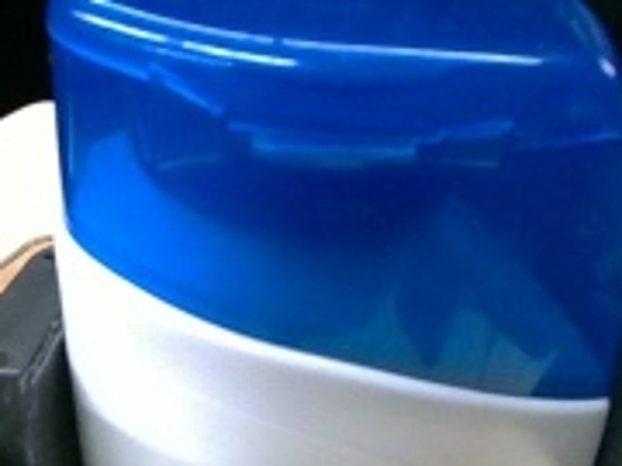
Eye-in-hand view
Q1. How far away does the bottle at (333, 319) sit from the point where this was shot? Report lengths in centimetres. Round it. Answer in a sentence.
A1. Seen from the camera, the bottle at (333, 319) lies at a depth of 6 centimetres.

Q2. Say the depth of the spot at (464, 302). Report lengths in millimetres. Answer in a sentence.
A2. The spot at (464, 302) has a depth from the camera of 65 millimetres.

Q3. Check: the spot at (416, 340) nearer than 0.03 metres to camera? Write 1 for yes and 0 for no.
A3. 0

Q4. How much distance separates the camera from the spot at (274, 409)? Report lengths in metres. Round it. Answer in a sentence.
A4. Looking through the camera, the spot at (274, 409) is about 0.06 metres away.

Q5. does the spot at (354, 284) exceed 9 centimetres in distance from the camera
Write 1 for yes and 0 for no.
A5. 0

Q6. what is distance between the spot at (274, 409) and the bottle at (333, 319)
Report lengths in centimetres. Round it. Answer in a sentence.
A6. The spot at (274, 409) and the bottle at (333, 319) are 1 centimetre apart.

